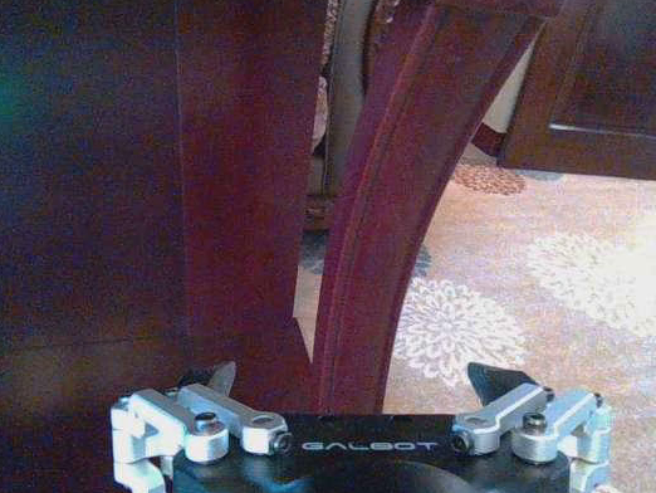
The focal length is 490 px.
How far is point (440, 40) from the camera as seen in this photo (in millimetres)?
256

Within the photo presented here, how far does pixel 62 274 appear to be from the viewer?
27.78 inches

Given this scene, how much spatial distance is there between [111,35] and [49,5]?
66mm

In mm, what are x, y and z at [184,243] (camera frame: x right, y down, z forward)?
(-217, -5, 742)

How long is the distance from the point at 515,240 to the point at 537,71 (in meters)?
0.661

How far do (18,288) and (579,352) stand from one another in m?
1.026

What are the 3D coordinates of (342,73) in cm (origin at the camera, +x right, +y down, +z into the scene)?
(2.8, -34.0, 97.5)

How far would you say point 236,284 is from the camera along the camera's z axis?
808mm

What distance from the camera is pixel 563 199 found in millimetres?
1620

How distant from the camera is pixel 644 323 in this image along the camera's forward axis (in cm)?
111.6

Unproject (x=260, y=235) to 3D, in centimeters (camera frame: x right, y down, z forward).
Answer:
(-10.6, -1.7, 77.5)

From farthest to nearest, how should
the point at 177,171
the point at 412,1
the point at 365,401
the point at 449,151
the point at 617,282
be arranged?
the point at 617,282 > the point at 177,171 > the point at 365,401 > the point at 449,151 > the point at 412,1

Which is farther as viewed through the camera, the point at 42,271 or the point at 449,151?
the point at 42,271

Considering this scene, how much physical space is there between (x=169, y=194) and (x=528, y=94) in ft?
4.602

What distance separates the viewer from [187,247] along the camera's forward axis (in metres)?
0.746

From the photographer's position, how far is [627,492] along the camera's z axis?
0.757 m

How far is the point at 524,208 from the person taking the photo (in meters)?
1.529

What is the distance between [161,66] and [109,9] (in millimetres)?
80

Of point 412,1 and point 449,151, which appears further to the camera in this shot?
point 449,151

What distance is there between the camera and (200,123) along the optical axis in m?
0.661

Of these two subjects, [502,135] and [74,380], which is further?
[502,135]

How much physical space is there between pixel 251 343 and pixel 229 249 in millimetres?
175

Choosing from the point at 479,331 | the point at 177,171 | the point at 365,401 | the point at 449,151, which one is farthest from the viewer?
the point at 479,331
